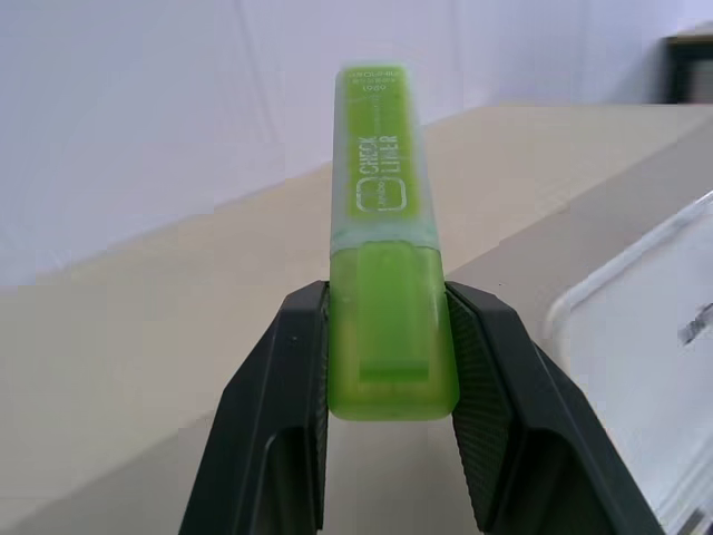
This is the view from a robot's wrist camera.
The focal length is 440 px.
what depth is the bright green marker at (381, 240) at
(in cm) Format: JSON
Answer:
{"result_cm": 9.7}
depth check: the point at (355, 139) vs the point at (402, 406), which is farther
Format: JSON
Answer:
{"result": "point at (355, 139)"}
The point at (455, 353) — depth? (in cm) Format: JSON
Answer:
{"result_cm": 8.3}
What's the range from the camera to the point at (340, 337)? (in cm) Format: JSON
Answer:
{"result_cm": 8.5}
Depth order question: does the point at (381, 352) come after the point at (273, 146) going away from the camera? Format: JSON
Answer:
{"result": false}
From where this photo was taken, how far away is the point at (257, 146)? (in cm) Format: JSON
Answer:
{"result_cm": 58.5}
